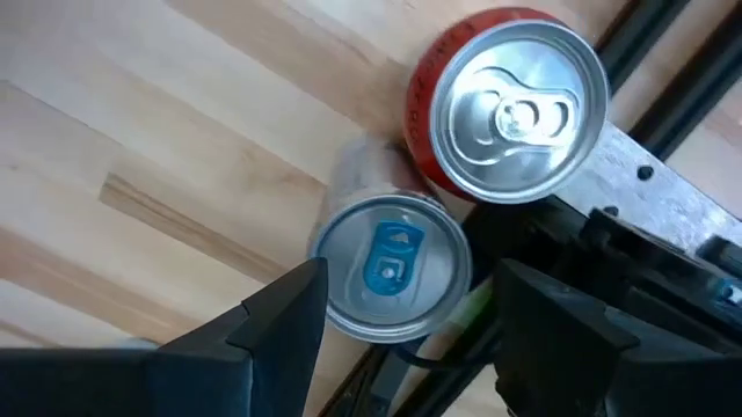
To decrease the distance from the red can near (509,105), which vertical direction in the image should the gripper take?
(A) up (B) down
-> A
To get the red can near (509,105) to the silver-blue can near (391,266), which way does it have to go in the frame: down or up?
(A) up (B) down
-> B
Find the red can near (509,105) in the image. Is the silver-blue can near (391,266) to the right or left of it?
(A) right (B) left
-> B
